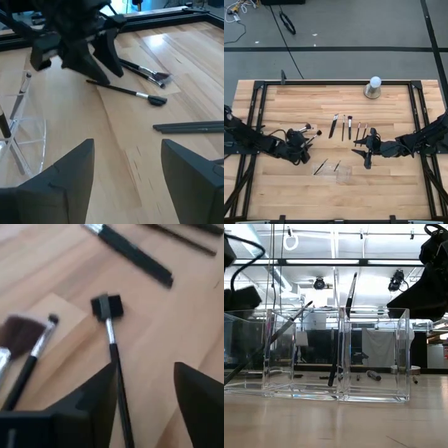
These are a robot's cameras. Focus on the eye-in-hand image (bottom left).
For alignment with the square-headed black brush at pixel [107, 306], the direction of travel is left.
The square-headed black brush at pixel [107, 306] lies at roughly 16 centimeters from the camera.
